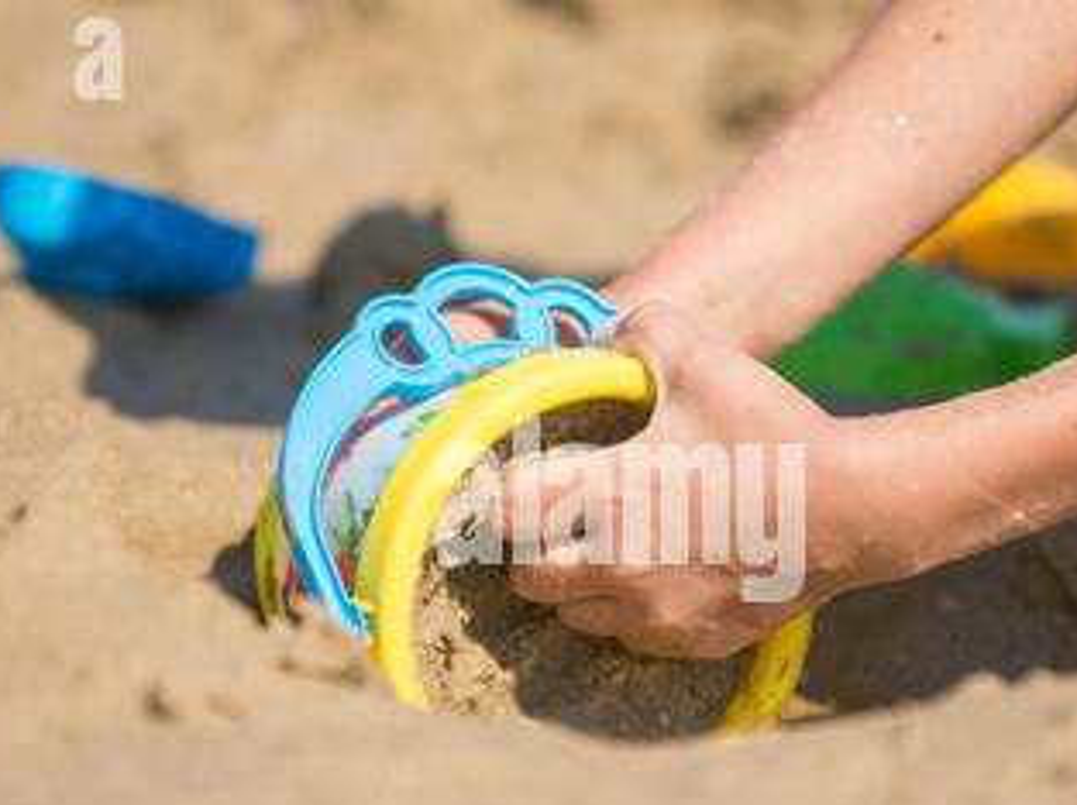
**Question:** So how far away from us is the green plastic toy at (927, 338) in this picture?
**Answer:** Estimated at 1.142 m.

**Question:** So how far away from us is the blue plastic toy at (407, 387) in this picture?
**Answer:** Estimated at 0.796 m.

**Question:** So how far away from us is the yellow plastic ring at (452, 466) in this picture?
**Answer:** Estimated at 0.753 m.

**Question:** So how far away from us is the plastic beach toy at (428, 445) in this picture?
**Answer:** Estimated at 0.759 m.

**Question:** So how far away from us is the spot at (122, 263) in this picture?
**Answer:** Estimated at 1.151 m.

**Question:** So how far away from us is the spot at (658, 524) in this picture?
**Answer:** Estimated at 0.771 m.

